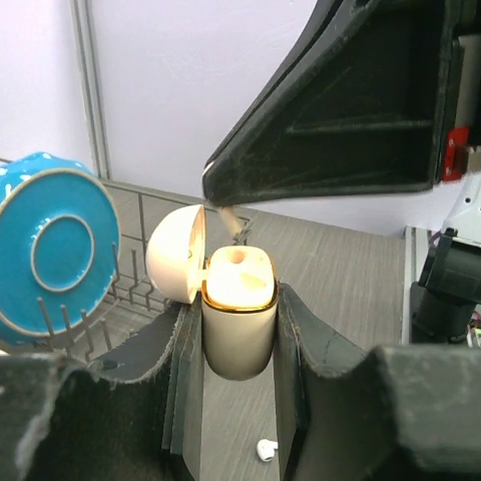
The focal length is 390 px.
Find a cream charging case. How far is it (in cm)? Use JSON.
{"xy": [237, 285], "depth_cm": 11.5}
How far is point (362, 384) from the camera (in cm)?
4.0
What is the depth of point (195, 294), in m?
0.124
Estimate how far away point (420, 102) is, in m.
0.128
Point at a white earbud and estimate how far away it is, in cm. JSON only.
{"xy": [266, 448], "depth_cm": 36.4}
